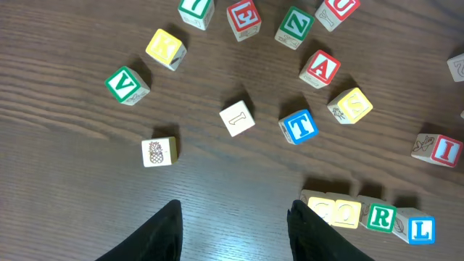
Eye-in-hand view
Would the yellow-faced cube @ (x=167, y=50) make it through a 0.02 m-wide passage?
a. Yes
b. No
b.
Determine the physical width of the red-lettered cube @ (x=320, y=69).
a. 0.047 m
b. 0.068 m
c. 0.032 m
c.
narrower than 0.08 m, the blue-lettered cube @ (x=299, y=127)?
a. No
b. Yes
b.
